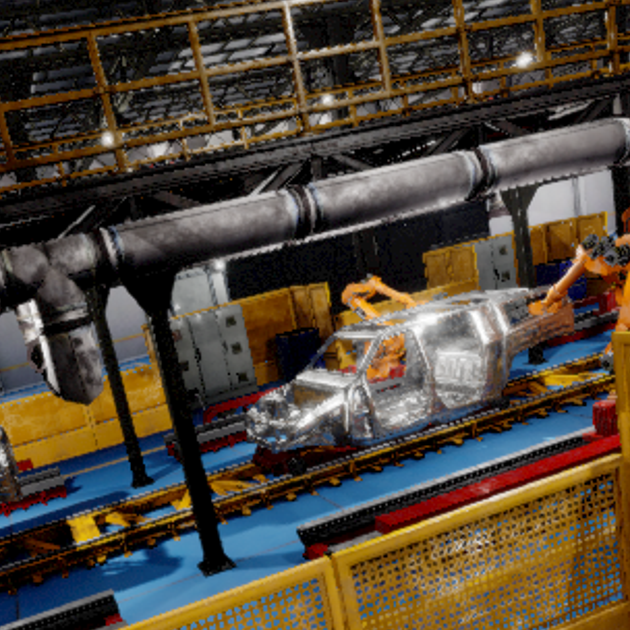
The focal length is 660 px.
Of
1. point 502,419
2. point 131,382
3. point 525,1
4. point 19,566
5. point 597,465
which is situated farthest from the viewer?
point 525,1

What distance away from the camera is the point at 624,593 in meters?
4.46

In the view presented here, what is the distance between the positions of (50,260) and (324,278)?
17.9m

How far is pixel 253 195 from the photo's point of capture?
668cm

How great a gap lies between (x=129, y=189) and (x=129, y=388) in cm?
811

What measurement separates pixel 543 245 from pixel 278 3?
15.6 meters

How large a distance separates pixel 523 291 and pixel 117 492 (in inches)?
267

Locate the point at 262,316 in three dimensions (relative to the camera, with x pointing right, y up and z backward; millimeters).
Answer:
(-1489, -132, -17355)

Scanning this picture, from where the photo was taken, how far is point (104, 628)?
5.10 m

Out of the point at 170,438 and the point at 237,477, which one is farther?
the point at 170,438

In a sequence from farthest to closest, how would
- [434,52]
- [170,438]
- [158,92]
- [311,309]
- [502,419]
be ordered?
[434,52] > [158,92] > [311,309] > [170,438] > [502,419]

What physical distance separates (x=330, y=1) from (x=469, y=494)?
5.09 meters

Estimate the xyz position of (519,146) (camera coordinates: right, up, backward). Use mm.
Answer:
(1974, 1633, -7879)

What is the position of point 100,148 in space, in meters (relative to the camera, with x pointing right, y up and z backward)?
(-2.09, 1.55, -6.40)

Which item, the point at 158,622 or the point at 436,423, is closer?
the point at 158,622

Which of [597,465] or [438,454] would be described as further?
[438,454]

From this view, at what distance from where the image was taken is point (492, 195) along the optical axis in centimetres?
1385

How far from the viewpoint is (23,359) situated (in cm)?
2753

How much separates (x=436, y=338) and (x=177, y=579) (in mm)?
6369

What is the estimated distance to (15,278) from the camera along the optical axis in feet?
17.9

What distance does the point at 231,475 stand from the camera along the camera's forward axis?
9.50m

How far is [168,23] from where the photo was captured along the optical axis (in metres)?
6.73

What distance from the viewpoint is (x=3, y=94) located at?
13.6 metres
